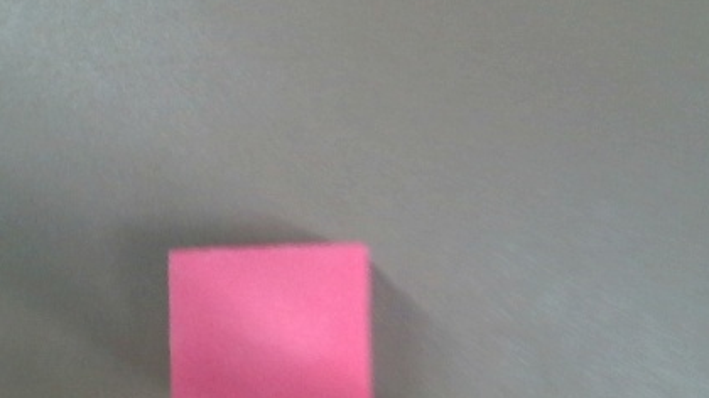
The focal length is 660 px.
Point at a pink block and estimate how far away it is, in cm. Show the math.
Pixel: (270, 319)
Edge pixels: (171, 352), (370, 345)
Size in pixels = sqrt((370 - 171)^2 + (352 - 345)^2) = 199 px
True size: about 6.0 cm
Distance from the camera = focal length * true size / size in pixels = 660 * 6.0 / 199 = 19.9 cm
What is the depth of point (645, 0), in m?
0.255
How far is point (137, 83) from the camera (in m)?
0.259
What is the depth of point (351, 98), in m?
0.256
